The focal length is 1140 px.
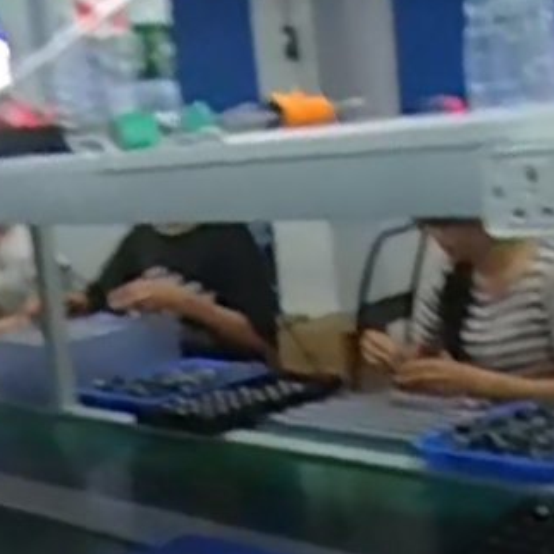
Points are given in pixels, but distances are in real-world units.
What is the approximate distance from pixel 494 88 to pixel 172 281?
167.5cm

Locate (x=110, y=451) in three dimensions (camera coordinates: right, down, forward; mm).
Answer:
(-298, 316, 2087)

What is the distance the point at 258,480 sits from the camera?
2.02m

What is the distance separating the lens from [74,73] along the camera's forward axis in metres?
1.08

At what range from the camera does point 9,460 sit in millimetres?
2389

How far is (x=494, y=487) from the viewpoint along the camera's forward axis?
1522 mm

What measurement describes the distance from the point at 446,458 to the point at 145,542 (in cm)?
45.8

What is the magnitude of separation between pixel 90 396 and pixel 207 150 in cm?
134.8

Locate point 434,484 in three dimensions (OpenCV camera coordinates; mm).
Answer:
(223, 294, 1598)

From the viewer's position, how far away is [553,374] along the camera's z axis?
1.92m

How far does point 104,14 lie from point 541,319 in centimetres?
109.0

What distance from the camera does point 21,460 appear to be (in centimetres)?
236.8

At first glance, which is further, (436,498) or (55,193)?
(436,498)

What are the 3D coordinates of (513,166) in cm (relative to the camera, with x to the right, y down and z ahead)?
(12.7, -6.0, 61.2)

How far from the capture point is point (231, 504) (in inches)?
81.69

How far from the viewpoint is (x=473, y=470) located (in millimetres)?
1566

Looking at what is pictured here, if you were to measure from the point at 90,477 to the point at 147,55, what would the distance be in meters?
1.26

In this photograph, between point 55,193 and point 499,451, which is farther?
point 499,451

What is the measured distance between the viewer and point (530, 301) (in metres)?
1.89

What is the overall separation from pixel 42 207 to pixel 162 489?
1.18 m
